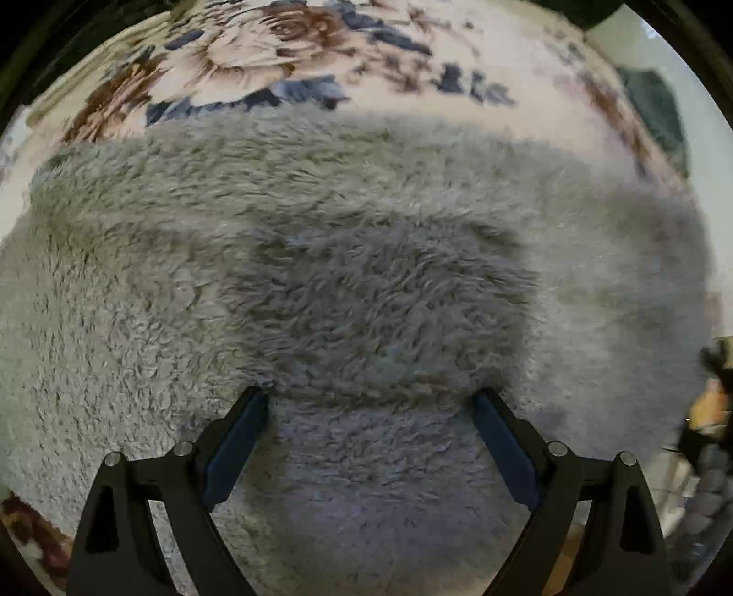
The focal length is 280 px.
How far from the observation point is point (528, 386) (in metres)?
0.120

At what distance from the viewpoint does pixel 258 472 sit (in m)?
0.104

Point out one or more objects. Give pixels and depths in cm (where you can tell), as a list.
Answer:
- grey fluffy pants (348, 256): 11.8 cm
- floral blanket (284, 50)

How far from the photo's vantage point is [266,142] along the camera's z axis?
0.407 ft

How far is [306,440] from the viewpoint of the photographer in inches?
4.29

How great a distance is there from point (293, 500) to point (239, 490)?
0.090 feet

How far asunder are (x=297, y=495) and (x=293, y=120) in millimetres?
199

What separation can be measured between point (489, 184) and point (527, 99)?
13.4cm

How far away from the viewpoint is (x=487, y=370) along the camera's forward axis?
0.394 feet

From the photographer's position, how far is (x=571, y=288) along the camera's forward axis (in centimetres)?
13.2

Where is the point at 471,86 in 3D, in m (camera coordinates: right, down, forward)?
(0.080, -0.172, 0.151)

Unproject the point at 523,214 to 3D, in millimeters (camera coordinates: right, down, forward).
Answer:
(90, -54, 135)

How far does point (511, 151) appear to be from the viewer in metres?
0.144

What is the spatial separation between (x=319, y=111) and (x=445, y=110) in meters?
0.082

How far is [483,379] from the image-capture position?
0.120 m

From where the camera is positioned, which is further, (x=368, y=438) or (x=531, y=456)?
(x=368, y=438)

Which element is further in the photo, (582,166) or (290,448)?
(582,166)

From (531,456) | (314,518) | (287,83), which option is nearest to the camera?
(531,456)
